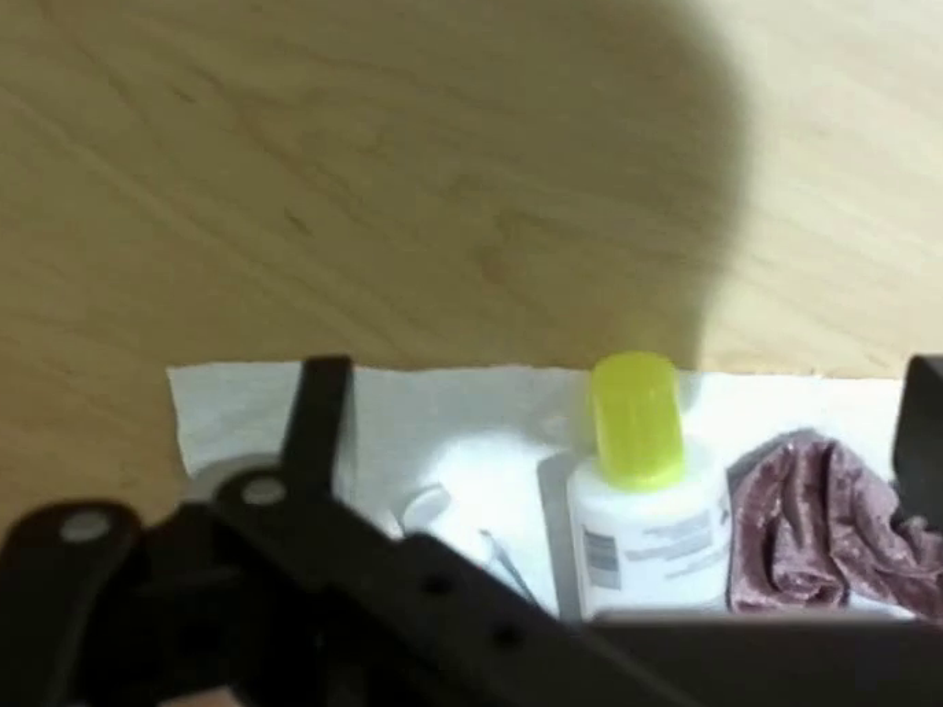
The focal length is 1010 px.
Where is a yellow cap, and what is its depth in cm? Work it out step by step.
Position in the image: (636, 407)
Endpoints: (631, 353), (644, 490)
Size in pixels = √((644 − 631)² + (490 − 353)²) = 138 px
Physical size ≈ 3.4 cm
Depth = focal length × physical size ÷ size in pixels = 1010 × 3.4 ÷ 138 = 24.9 cm
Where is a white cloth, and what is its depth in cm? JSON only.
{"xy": [476, 430], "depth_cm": 27.7}
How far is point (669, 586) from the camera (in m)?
0.257
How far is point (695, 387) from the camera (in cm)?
26.5
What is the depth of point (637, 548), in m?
0.252
